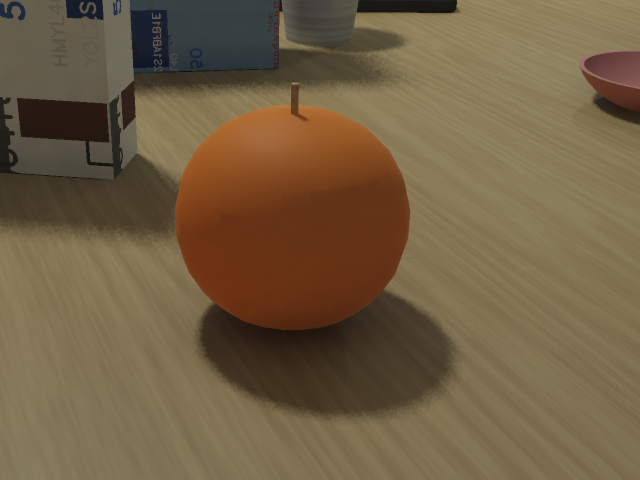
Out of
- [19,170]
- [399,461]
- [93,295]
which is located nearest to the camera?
[399,461]

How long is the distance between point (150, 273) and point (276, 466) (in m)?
0.128

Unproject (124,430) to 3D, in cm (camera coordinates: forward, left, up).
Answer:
(29.0, 5.7, -5.6)

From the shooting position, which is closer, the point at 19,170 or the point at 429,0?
the point at 19,170

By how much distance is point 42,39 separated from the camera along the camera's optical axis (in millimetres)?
442

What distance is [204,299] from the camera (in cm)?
36.4

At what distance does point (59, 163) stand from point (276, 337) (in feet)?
0.587

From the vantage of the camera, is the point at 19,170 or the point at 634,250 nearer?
the point at 634,250

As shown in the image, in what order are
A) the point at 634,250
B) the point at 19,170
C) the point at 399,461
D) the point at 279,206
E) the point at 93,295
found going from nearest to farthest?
the point at 399,461 < the point at 279,206 < the point at 93,295 < the point at 634,250 < the point at 19,170

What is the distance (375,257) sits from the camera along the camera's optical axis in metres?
0.316

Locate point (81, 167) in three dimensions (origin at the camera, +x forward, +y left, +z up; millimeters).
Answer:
(466, 112, 34)

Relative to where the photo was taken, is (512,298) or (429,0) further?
(429,0)

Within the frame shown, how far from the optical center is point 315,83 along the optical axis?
62.6cm

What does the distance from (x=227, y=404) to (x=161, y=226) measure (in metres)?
0.136

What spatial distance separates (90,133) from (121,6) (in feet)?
0.198

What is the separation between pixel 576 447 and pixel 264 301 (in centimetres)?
10.4

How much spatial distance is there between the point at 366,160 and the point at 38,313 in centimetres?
13.0

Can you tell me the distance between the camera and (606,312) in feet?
1.192

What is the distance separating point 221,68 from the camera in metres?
0.645

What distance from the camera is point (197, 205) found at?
0.315 meters

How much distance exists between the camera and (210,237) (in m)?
0.312

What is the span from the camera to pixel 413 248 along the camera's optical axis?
40.9cm

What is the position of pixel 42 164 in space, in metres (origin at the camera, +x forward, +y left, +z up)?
(0.467, 0.131, 0.036)
